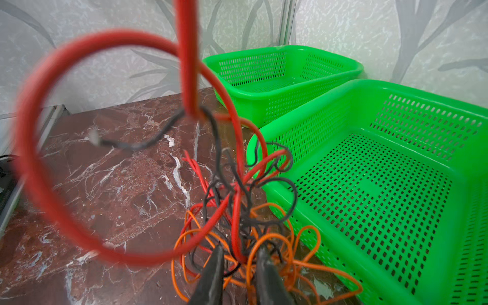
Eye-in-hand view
How far forward must the end effector still travel before its fingertips draw level with the green basket @ [387, 145], in centimetres?
Answer: 25.9 cm
quick check: the green basket @ [387, 145] left or right of the tool tip
Answer: right
